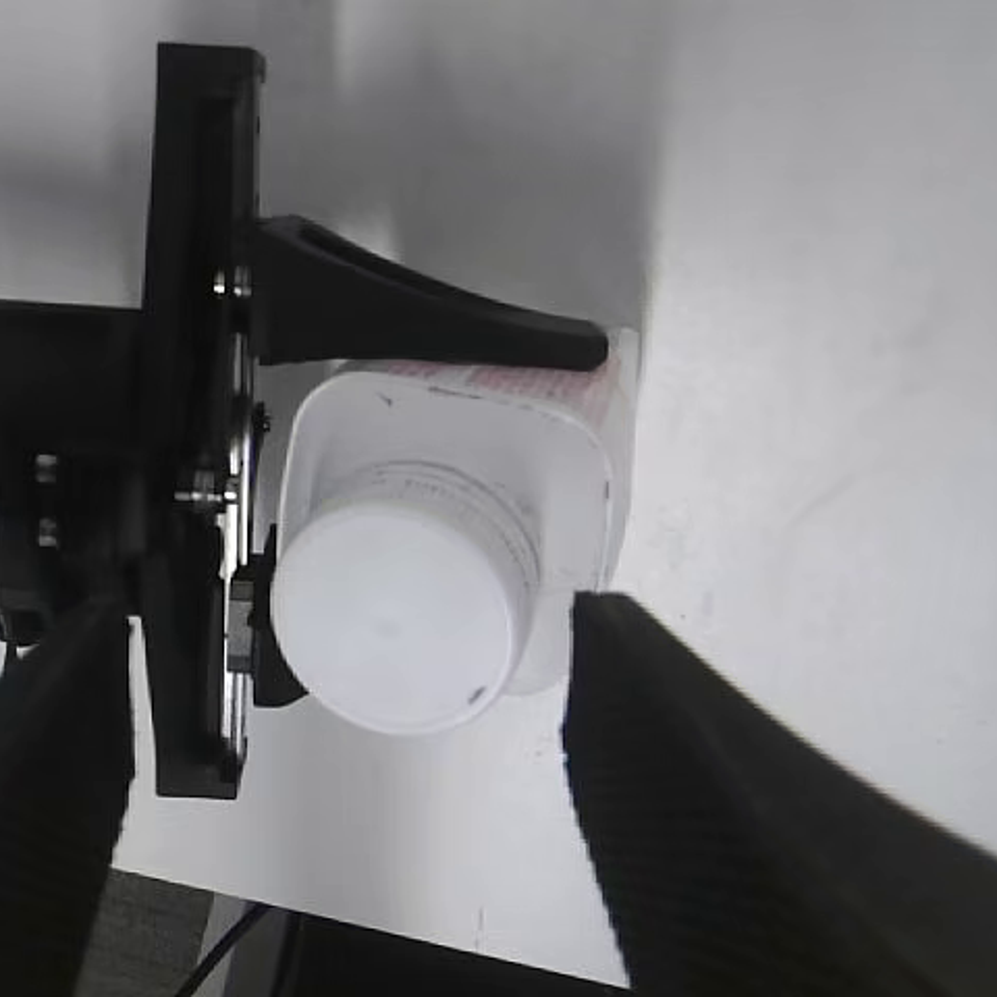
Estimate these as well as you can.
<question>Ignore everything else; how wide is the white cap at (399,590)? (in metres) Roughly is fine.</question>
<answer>~0.04 m</answer>
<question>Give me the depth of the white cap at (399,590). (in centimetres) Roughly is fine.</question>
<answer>~15 cm</answer>
